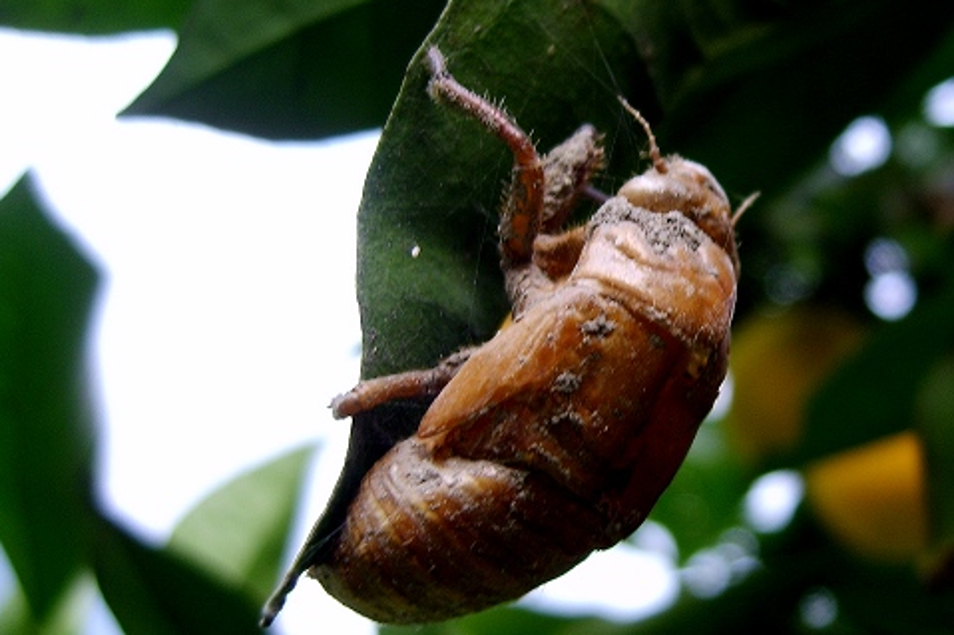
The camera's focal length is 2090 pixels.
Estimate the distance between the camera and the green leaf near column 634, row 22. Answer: Approximately 4.8in.
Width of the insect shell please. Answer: Best guess: 0.5in.
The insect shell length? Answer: I'd guess 1.2in.
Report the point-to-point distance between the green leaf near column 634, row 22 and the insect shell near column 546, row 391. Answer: Roughly 0.9in.
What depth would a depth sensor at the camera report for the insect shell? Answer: 4.7in, roughly.
